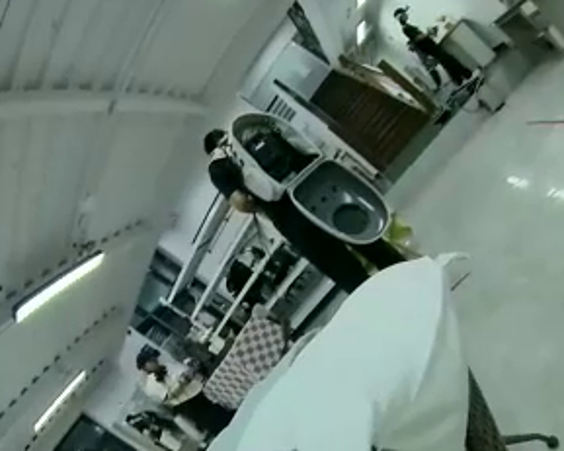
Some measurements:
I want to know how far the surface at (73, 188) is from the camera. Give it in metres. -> About 2.73 m from the camera.
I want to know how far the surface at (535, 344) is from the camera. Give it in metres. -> About 0.75 m from the camera.
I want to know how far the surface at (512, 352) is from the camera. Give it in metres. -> About 0.82 m from the camera.
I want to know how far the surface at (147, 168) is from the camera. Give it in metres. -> About 3.83 m from the camera.
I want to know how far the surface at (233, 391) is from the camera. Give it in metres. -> About 2.59 m from the camera.
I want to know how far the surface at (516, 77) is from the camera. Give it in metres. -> About 2.81 m from the camera.
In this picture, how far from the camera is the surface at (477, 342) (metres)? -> Looks like 1.03 m.
